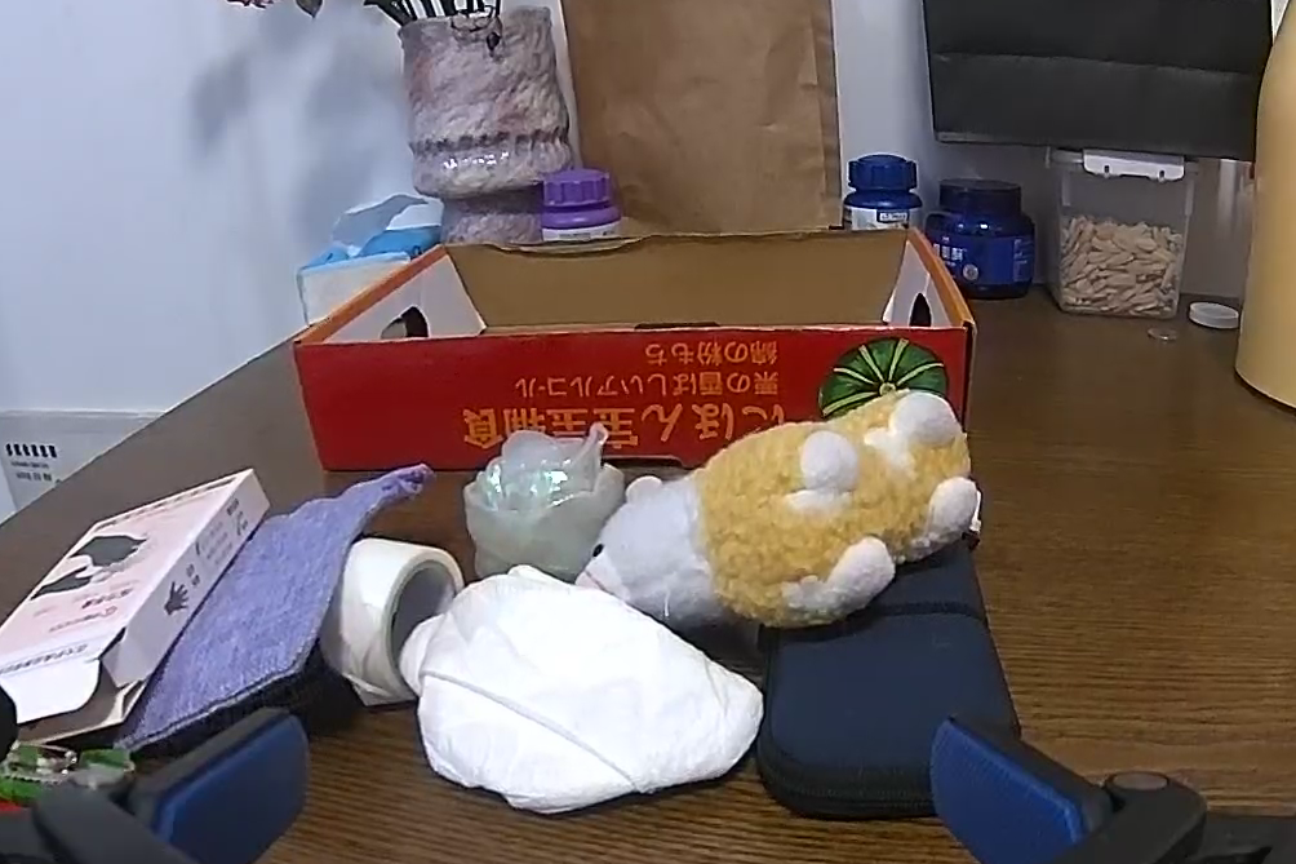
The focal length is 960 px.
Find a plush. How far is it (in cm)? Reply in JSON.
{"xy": [795, 526], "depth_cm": 25.8}
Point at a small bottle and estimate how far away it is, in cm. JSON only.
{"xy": [880, 199], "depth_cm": 69.4}
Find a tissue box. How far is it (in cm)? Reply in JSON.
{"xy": [106, 612], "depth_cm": 29.6}
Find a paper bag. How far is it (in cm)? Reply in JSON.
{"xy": [701, 70], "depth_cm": 67.2}
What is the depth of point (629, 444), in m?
0.448
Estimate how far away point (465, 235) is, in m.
0.748
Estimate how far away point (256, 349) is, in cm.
100.3
